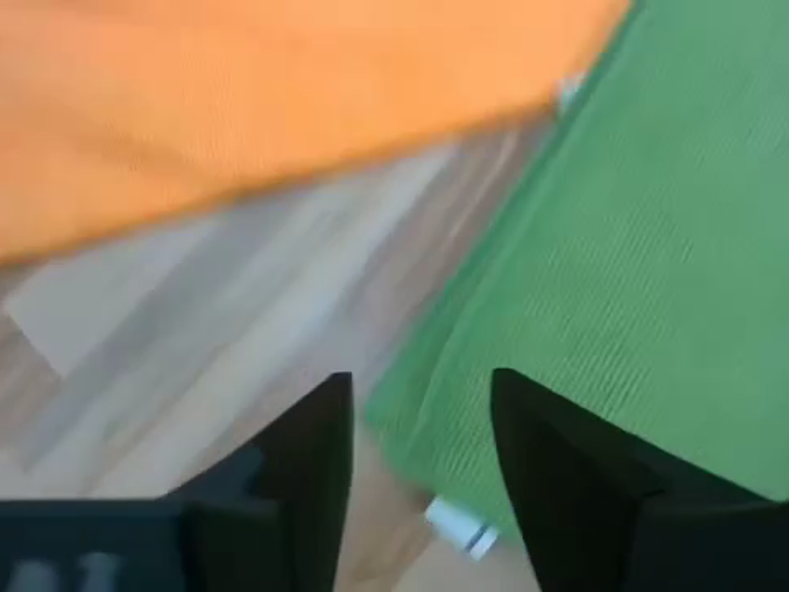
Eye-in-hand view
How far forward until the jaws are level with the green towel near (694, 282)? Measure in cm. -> Roughly 6.8 centimetres ahead of the tips.
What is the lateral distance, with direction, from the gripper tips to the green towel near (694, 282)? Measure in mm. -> I'd say 95 millimetres right.
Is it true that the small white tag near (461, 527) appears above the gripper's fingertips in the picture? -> No.
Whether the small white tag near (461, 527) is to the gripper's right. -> yes
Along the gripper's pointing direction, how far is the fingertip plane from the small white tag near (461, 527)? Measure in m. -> Roughly 0.030 metres.
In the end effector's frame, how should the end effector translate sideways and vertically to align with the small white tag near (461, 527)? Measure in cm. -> It's 1.7 centimetres right and 6.3 centimetres down.
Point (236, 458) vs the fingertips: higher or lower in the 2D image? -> In the 2D image, point (236, 458) appears lower than the fingertips.
